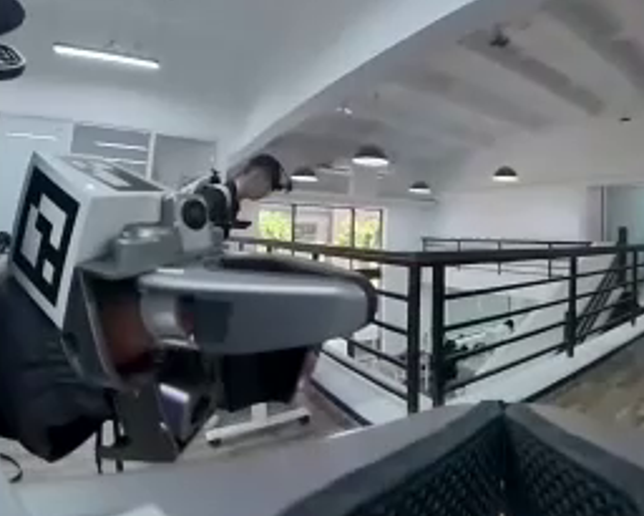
Could you estimate how far pixel <179, 119> is from the camera?
Around 5.55 m
From the camera's point of view, is pixel <567, 343> or pixel <232, 33> farther away?
Pixel <232, 33>
At what distance from the camera does pixel <360, 81> appear?
Around 2.55 m
